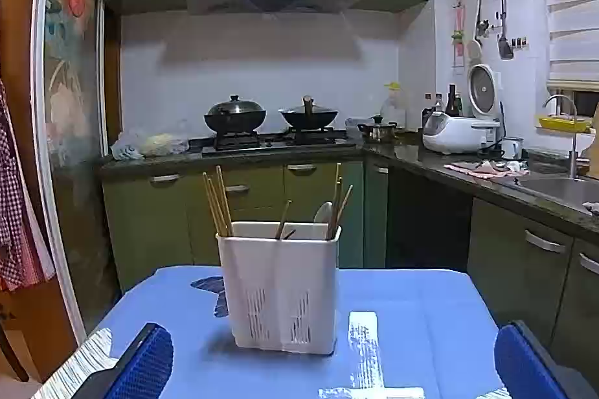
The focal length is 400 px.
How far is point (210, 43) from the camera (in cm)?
209.2
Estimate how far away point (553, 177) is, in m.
1.181
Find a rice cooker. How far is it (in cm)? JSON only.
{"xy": [449, 135], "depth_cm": 161.5}
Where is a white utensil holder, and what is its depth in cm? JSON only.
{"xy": [280, 287], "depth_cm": 46.4}
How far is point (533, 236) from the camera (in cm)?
86.8
